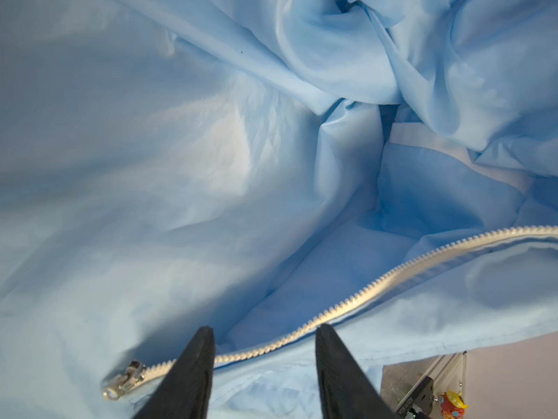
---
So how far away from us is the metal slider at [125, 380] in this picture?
138 mm
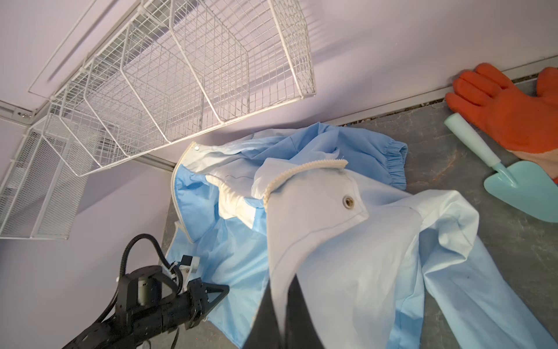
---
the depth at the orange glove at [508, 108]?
326 mm
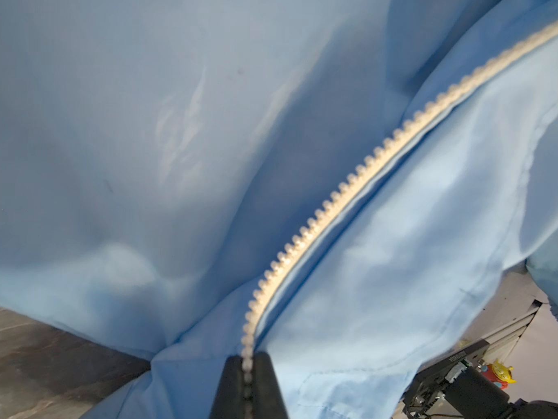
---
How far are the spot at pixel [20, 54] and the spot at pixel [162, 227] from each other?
70 mm
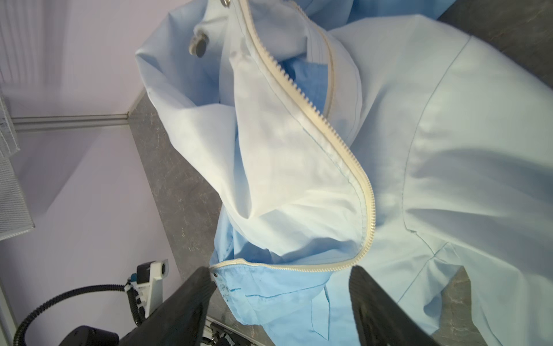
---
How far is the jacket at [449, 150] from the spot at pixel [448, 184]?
28 mm
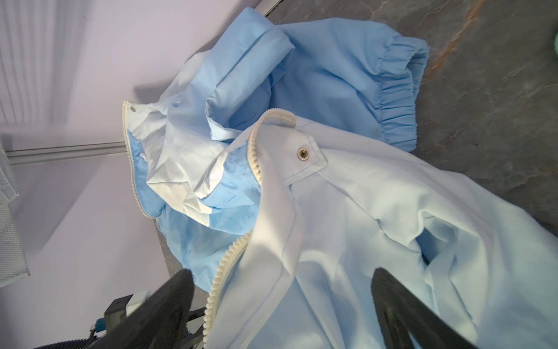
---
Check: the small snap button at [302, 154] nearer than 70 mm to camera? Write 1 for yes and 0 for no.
0
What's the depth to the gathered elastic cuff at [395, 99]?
188 mm
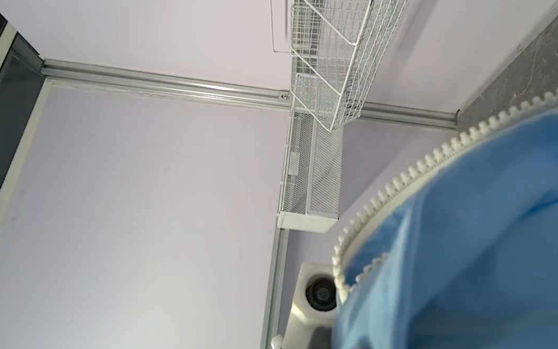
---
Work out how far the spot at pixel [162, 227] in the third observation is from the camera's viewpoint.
114 mm
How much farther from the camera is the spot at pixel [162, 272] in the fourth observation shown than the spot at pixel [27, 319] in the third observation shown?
268 mm
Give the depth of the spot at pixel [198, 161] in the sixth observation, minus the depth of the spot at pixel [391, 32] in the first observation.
626 mm
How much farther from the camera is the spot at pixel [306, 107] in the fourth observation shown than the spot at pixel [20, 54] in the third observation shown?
52 mm
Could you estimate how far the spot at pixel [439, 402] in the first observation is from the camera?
518 mm
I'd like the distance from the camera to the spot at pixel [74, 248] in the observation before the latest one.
592 mm
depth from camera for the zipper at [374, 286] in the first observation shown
151 mm
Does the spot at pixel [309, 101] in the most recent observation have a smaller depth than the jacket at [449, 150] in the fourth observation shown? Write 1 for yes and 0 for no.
0
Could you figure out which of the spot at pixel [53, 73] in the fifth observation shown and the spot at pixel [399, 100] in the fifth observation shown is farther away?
the spot at pixel [53, 73] in the fifth observation shown
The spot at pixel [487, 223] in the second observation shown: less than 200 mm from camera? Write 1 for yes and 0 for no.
0
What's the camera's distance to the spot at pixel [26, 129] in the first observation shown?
108 mm
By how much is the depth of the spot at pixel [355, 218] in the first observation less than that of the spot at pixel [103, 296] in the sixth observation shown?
499 mm
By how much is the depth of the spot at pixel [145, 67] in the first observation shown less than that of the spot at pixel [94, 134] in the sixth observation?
699 mm
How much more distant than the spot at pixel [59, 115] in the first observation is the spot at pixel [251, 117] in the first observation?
58 mm
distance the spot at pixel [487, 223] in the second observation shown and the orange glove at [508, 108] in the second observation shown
183 mm
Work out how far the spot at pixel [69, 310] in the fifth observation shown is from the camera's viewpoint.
560 mm
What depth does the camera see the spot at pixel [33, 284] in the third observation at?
95 mm
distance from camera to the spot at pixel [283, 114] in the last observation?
828 mm
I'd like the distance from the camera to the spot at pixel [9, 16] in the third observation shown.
67 mm
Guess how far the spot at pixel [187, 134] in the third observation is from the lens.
103 mm
